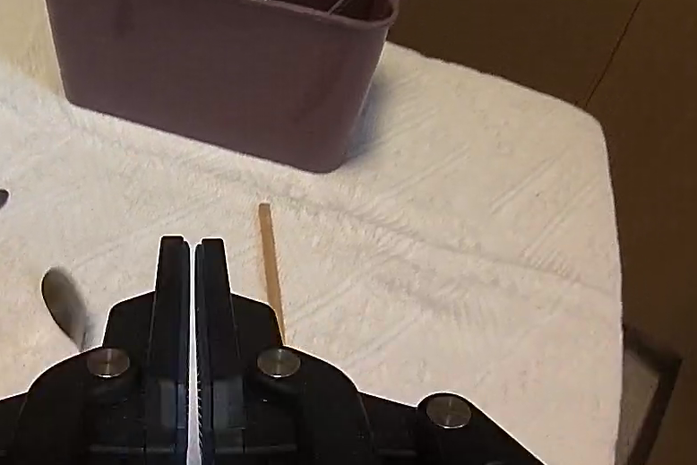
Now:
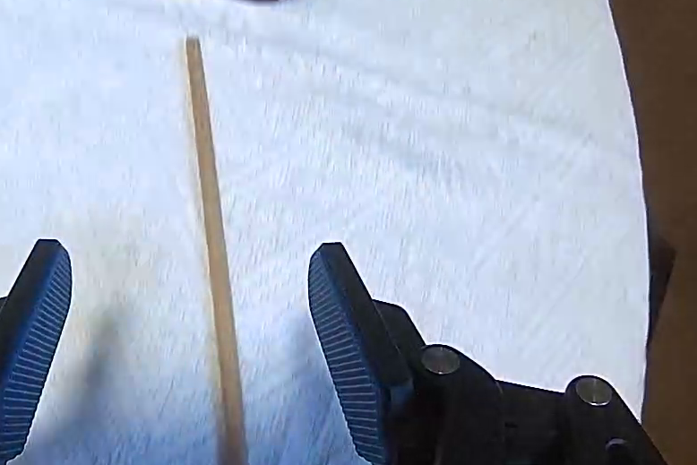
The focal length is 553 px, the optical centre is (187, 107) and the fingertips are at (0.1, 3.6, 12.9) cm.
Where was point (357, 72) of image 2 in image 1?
[392, 232]
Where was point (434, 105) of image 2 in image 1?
[450, 258]
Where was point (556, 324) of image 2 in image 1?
[537, 429]
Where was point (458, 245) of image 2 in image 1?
[463, 369]
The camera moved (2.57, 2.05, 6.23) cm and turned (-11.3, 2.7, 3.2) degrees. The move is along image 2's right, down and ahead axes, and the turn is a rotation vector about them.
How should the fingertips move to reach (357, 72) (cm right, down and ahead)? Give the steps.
In image 1: (392, 232)
Lens distortion: too large to triangulate
Depth ~ 22.8 cm
Right of the camera ~ 7.2 cm
Down from the camera ~ -1.5 cm
Offset = (right, down, depth) - fingertips = (7.2, -1.5, 22.8) - (0.1, 3.6, 12.9) = (7.1, -5.1, 9.9) cm
Would closing now pinch that exact spot? no
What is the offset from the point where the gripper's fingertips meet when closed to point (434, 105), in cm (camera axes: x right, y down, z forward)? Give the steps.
In image 1: (450, 258)
Lens distortion: too large to triangulate
Depth ~ 21.8 cm
Right of the camera ~ 10.4 cm
Down from the camera ~ -0.1 cm
Offset = (right, down, depth) - fingertips = (10.4, -0.1, 21.8) - (0.1, 3.6, 12.9) = (10.3, -3.7, 8.9) cm
Would closing now pinch that exact spot? no
